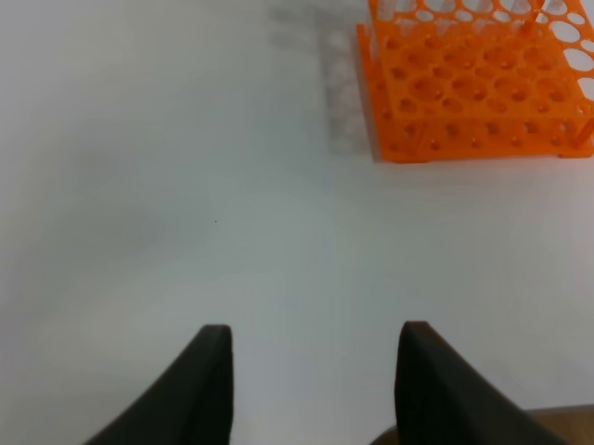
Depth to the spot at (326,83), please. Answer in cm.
56.0
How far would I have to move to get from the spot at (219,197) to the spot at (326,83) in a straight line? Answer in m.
0.174
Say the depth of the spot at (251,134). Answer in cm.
51.4
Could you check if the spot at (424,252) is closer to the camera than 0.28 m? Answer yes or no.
no
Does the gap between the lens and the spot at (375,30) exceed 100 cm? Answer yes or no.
no
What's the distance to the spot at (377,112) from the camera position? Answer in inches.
20.6
